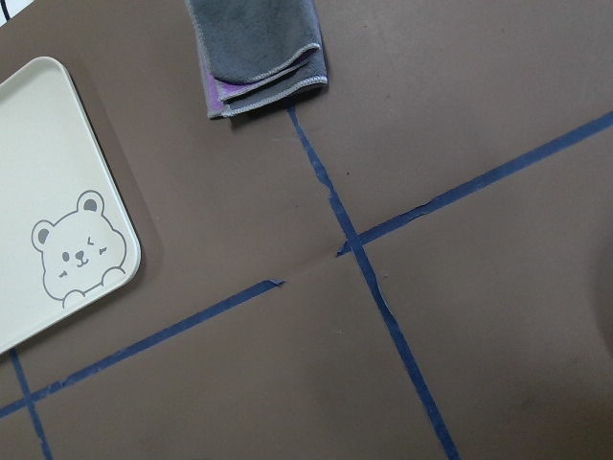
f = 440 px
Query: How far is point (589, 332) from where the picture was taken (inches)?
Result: around 13.1 inches
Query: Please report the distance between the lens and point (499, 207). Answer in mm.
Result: around 353 millimetres
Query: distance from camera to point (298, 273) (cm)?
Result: around 39.8 centimetres
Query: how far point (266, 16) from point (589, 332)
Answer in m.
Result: around 0.374 metres
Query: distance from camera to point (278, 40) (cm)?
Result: around 39.7 centimetres
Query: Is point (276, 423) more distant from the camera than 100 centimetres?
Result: no
